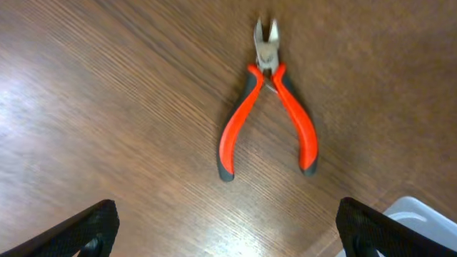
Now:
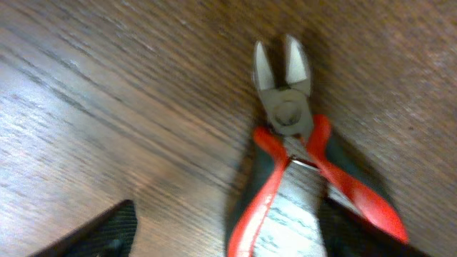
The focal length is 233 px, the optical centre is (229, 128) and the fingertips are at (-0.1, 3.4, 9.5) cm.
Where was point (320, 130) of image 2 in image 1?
[281, 69]
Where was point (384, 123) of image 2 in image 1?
[317, 68]
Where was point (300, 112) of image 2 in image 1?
[272, 56]
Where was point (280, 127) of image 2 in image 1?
[262, 62]
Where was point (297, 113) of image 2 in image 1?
[271, 56]
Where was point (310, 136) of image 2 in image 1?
[276, 68]
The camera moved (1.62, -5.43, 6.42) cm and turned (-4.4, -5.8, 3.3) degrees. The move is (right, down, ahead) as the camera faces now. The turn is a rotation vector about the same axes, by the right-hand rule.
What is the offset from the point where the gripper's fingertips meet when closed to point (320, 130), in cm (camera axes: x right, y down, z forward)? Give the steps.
Same point in image 1: (281, 69)
Lens distortion: small
Corrected for the turn = (281, 69) rotated by (4.4, 5.8, -3.3) degrees = (304, 44)
Disparity in y = 44 − 130 = -86 px
Pixels from centre = 44 − 128 = -84 px
Depth = (focal length × move down − pixels from centre × move ahead) / disparity = (233 × (-5.43) − (-84) × 6.42) / (-86) = (-1265.19 − (-539.28)) / (-86) = -725.91 / (-86) = 8.4 cm
Right of the camera = (x − centre x) × depth / focal length = (320 − 229) × 8.4 / 233 = 3.3 cm
Down from the camera = (y − centre y) × depth / focal length = (130 − 128) × 8.4 / 233 = 0.1 cm
Offset = (right, down, depth) − fingertips = (3.3, 0.1, 8.4) − (-0.1, 3.4, 9.5) = (3.4, -3.3, -1.1) cm
Between the fingers? no
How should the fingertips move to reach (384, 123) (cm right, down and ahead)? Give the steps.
Same point in image 1: (317, 68)
Lens distortion: small
Corrected for the turn = (317, 68) rotated by (4.4, 5.8, -3.3) degrees = (343, 39)
Disparity in y = 39 − 123 = -84 px
Pixels from centre = 39 − 128 = -89 px
Depth = (focal length × move down − pixels from centre × move ahead) / disparity = (233 × (-5.43) − (-89) × 6.42) / (-84) = (-1265.19 − (-571.38)) / (-84) = -693.81 / (-84) = 8.3 cm
Right of the camera = (x − centre x) × depth / focal length = (384 − 229) × 8.3 / 233 = 5.5 cm
Down from the camera = (y − centre y) × depth / focal length = (123 − 128) × 8.3 / 233 = -0.2 cm
Offset = (right, down, depth) − fingertips = (5.5, -0.2, 8.3) − (-0.1, 3.4, 9.5) = (5.6, -3.6, -1.2) cm
Between the fingers? no
